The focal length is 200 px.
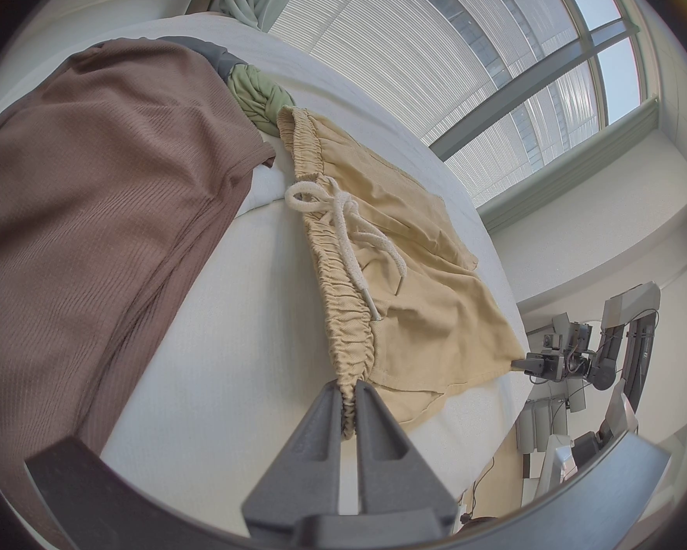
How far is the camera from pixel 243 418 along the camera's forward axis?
9.6 centimetres

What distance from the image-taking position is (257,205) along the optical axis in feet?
0.524

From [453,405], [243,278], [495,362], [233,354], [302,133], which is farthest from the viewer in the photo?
[495,362]

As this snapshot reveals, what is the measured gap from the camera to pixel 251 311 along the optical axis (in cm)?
12.9

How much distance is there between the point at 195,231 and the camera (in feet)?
0.351

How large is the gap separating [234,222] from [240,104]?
176 millimetres

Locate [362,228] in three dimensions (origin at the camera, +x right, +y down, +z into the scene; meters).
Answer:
(0.015, -0.036, 0.154)

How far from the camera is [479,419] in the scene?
0.821ft

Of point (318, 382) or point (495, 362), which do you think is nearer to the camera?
point (318, 382)

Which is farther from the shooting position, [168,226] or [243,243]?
[243,243]

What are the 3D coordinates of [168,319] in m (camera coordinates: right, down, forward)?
(-0.099, 0.025, 0.089)

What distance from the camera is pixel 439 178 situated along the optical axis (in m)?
0.746

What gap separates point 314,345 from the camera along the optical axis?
14.7cm

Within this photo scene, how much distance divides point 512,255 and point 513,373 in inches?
64.71

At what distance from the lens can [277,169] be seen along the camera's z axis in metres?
0.194

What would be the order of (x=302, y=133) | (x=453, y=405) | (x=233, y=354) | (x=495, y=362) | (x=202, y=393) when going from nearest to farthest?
1. (x=202, y=393)
2. (x=233, y=354)
3. (x=302, y=133)
4. (x=453, y=405)
5. (x=495, y=362)

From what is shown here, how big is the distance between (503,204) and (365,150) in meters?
1.791

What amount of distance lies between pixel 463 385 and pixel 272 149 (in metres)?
0.371

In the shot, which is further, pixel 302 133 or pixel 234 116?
pixel 302 133

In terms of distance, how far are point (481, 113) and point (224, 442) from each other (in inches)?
69.80

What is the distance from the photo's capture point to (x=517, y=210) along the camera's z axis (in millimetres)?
1439

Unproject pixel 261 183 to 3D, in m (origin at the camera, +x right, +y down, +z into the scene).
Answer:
(-0.072, -0.080, 0.159)
